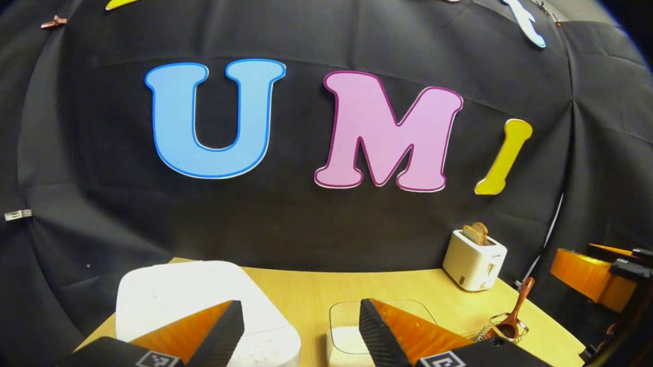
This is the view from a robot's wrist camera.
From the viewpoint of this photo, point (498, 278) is 0.68 metres away.
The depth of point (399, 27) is 0.48 metres.
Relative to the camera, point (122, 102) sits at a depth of 0.44 metres.
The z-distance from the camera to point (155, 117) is 0.47 metres.
